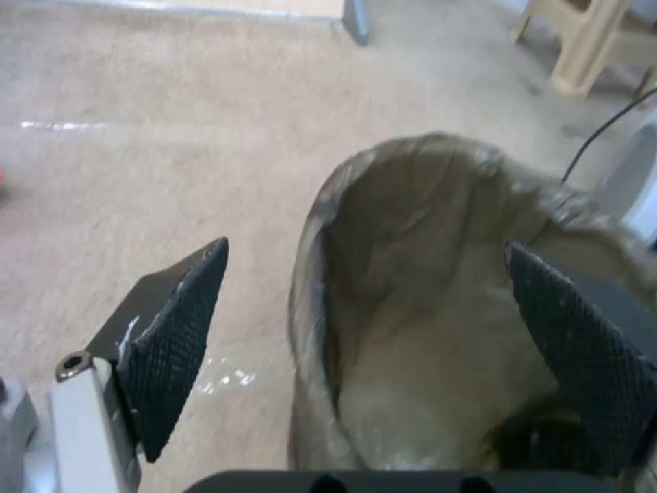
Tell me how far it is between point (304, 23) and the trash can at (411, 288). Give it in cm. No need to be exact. 86 centimeters
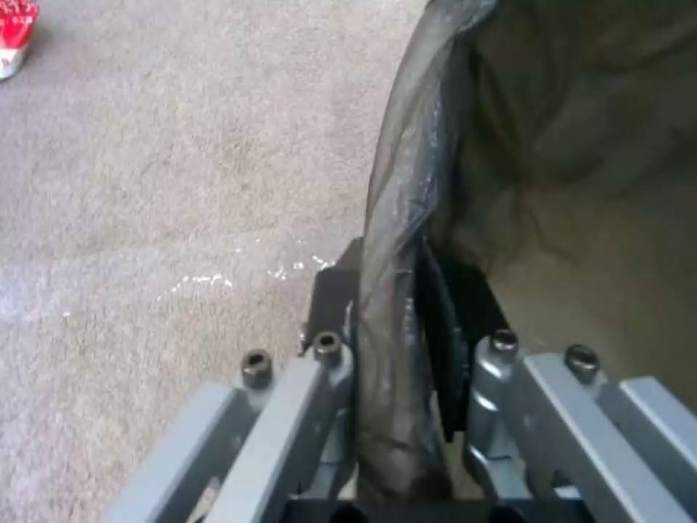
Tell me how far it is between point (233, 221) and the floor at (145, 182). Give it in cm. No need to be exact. 9 centimeters
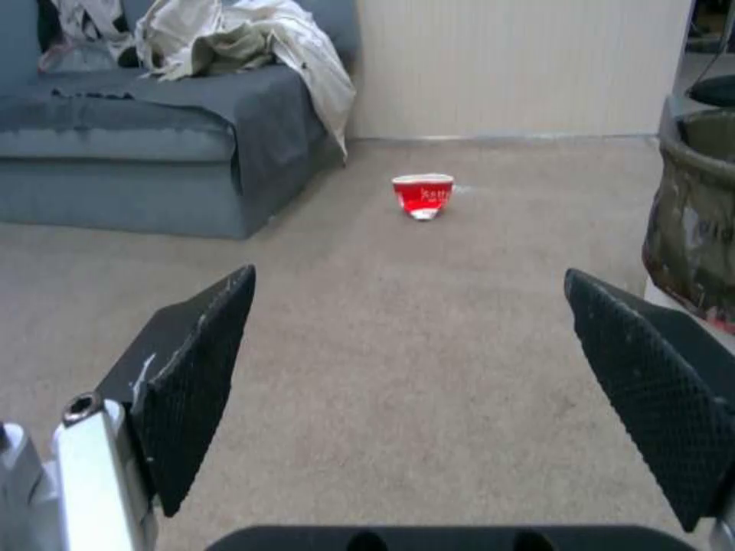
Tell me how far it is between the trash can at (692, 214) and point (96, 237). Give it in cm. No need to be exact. 127 centimeters
